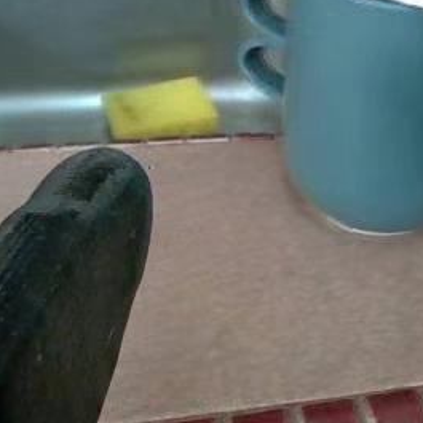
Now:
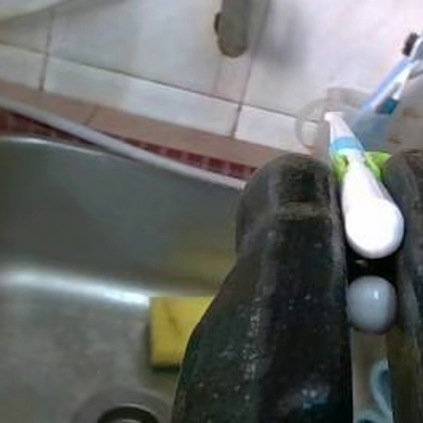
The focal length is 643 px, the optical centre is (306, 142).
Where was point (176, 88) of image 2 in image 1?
out of view
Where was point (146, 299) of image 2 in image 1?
[99, 98]
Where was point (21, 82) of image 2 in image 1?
out of view
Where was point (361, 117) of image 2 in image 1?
out of view
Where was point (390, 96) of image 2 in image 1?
out of view
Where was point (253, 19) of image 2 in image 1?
out of view
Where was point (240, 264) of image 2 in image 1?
on the gripper
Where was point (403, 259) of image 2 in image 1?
on the gripper
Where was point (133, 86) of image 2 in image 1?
out of view
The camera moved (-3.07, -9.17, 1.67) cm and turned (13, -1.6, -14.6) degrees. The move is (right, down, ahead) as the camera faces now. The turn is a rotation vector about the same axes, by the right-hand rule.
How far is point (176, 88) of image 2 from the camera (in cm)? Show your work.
Same point in image 1: out of view, so can't triangulate
Estimated depth ≈ 62.4 cm
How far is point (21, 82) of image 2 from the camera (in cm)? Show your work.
Same point in image 1: out of view, so can't triangulate
Estimated depth ≈ 60.6 cm
